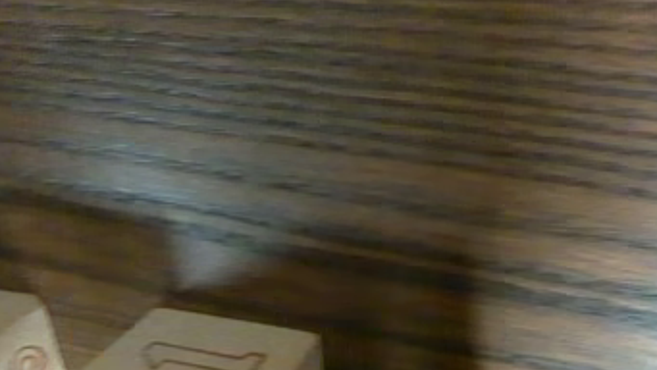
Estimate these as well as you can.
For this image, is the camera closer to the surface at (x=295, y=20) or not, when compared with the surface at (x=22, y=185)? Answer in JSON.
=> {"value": true}
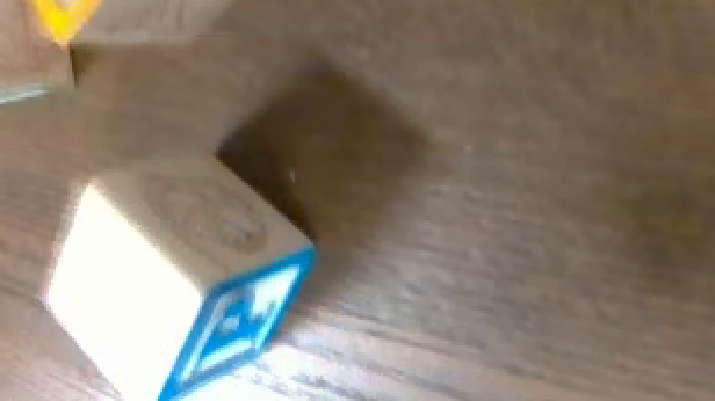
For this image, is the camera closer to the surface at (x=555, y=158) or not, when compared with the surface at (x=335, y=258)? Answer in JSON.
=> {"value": true}
